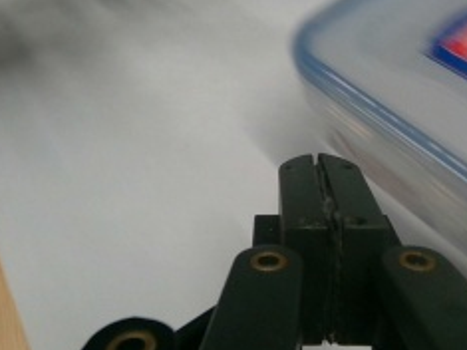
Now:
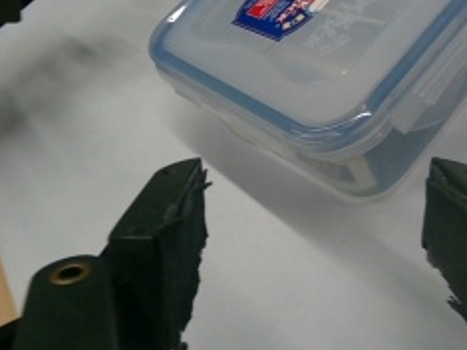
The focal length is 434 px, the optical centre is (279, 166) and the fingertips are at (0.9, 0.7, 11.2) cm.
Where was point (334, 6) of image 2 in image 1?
out of view
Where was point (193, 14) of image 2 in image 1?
[354, 22]
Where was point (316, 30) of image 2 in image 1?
out of view
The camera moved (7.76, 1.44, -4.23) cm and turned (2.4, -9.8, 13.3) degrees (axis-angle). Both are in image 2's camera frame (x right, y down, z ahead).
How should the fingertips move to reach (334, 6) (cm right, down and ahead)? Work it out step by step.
Same point in image 1: out of view, so can't triangulate
Estimated depth ~ 14.7 cm
Right of the camera = (x - centre x) * depth / focal length = (334 - 279) * 14.7 / 434 = 1.9 cm
Down from the camera = (y - centre y) * depth / focal length = (6 - 166) * 14.7 / 434 = -5.4 cm
Offset = (right, down, depth) - fingertips = (1.9, -5.4, 14.7) - (0.9, 0.7, 11.2) = (1.0, -6.1, 3.5) cm
Between the fingers? no
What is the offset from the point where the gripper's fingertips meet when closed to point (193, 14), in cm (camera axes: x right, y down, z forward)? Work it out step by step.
Same point in image 1: (354, 22)
Lens distortion: small
Without the rotation = (354, 22) rotated by (-2.4, 9.8, -13.3) degrees = (396, 14)
Shift in x = 396 - 193 = 203 px
Pixels from centre = 396 - 279 = 117 px
Depth = (focal length * move right - pixels from centre * move ahead) / shift = (434 * 7.76 - 117 * (-4.23)) / 203 = (3367.84 - (-494.91)) / 203 = 3862.75 / 203 = 19.0 cm
Right of the camera = (x - centre x) * depth / focal length = (193 - 279) * 19.0 / 434 = -3.8 cm
Down from the camera = (y - centre y) * depth / focal length = (14 - 166) * 19.0 / 434 = -6.7 cm
Offset = (right, down, depth) - fingertips = (-3.8, -6.7, 19.0) - (0.9, 0.7, 11.2) = (-4.7, -7.4, 7.8) cm
Between the fingers? no
